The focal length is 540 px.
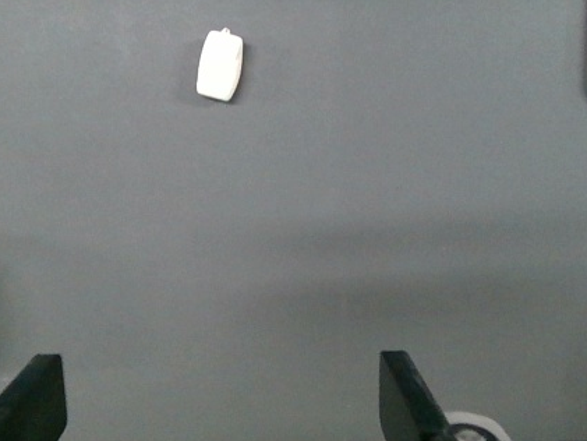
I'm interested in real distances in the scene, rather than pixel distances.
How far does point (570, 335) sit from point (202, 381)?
0.416m

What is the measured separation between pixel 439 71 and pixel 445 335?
11.34 inches

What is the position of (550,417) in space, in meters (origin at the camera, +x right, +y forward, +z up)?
(0.294, 0.654, -0.226)

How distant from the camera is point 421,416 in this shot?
0.397 ft

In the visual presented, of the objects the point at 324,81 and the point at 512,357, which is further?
the point at 512,357

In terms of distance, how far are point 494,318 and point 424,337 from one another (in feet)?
0.261

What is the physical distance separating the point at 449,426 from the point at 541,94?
531mm

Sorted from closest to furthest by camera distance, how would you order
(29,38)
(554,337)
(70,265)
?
1. (29,38)
2. (70,265)
3. (554,337)

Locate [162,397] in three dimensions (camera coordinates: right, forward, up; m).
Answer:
(-0.148, 0.615, -0.198)

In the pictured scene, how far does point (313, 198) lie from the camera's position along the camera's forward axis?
57.5 cm

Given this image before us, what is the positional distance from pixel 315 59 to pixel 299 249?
20.0cm

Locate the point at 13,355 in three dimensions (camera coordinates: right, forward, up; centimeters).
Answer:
(-31.2, 59.1, -15.0)

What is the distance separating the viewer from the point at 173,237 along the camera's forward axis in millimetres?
574

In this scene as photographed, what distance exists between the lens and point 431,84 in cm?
55.7

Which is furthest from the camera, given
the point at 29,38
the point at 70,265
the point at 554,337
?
the point at 554,337

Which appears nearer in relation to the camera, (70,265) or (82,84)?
(82,84)

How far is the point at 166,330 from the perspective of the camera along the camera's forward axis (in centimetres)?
59.7

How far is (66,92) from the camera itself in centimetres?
53.1

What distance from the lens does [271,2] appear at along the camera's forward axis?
1.728 ft

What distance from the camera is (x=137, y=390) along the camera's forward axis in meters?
0.611

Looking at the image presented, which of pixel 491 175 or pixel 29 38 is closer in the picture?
pixel 29 38

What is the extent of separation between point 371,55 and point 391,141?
9.1 centimetres

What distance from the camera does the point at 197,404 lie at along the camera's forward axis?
2.032 feet
